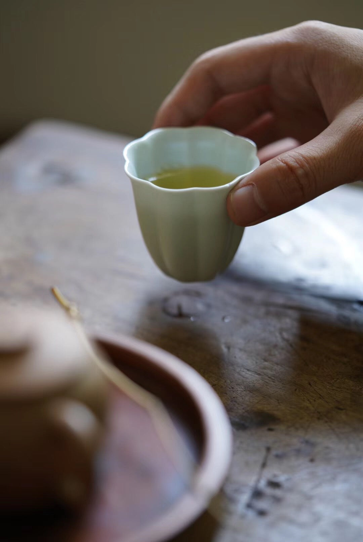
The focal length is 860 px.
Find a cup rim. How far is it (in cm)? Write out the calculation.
Pixel: (188, 128)
Edge pixels: (123, 154), (258, 160)
Size in the image = sqrt((258 - 123)**2 + (160 - 154)**2) = 135 px
Actual size ~ 5.8 cm
Distance from the camera = focal length * actual size / size in the image = 860 * 5.8 / 135 = 36.9 cm
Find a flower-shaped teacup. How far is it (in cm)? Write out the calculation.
Pixel: (188, 211)
Edge pixels: (186, 128), (190, 281)
Size in the image = sqrt((190 - 186)**2 + (281 - 128)**2) = 153 px
Actual size ~ 6.4 cm
Distance from the camera = focal length * actual size / size in the image = 860 * 6.4 / 153 = 36.0 cm
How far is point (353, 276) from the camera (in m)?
0.388
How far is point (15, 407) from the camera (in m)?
0.251
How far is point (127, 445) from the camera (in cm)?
27.8
